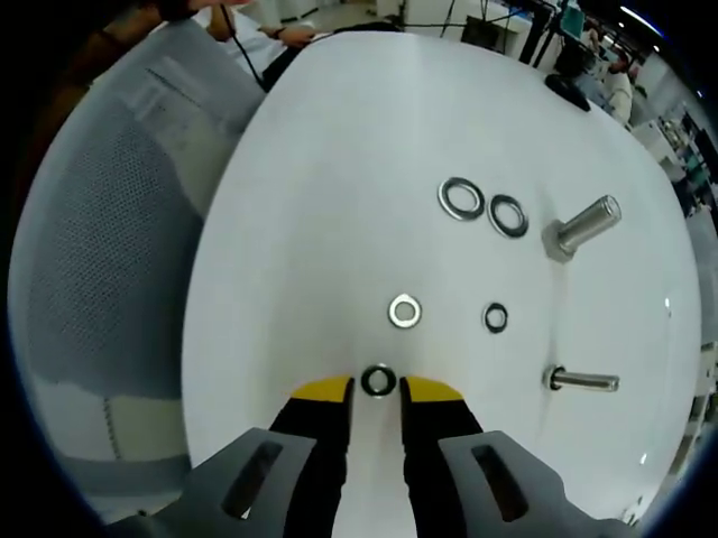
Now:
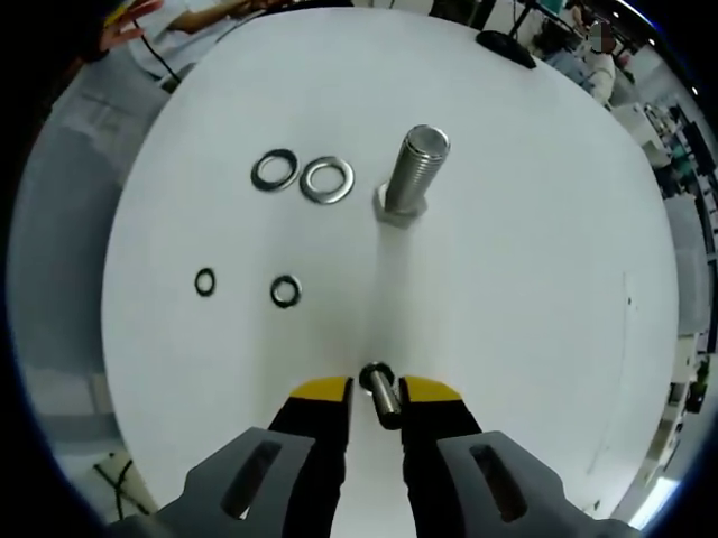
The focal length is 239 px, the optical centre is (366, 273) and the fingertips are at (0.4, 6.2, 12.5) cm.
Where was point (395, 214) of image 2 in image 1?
[560, 252]
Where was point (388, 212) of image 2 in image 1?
[558, 250]
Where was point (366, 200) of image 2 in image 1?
[536, 237]
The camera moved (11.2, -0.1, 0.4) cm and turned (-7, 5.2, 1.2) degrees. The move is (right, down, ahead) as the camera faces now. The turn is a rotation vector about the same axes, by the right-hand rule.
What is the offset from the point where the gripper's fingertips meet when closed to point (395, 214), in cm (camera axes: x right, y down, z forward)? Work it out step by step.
Same point in image 1: (560, 252)
Lens distortion: too large to triangulate
Estimated depth ≈ 13.5 cm
Right of the camera = (x - centre x) * depth / focal length = (395 - 366) * 13.5 / 239 = 1.6 cm
Down from the camera = (y - centre y) * depth / focal length = (214 - 273) * 13.5 / 239 = -3.3 cm
Offset = (right, down, depth) - fingertips = (1.6, -3.3, 13.5) - (0.4, 6.2, 12.5) = (1.2, -9.5, 1.0) cm
Is that point where the fingertips would close? no
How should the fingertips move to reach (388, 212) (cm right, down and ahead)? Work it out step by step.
Same point in image 1: (558, 250)
Lens distortion: too large to triangulate
Estimated depth ≈ 13.7 cm
Right of the camera = (x - centre x) * depth / focal length = (388 - 366) * 13.7 / 239 = 1.3 cm
Down from the camera = (y - centre y) * depth / focal length = (212 - 273) * 13.7 / 239 = -3.5 cm
Offset = (right, down, depth) - fingertips = (1.3, -3.5, 13.7) - (0.4, 6.2, 12.5) = (0.9, -9.7, 1.2) cm
Is that point where the fingertips would close? no
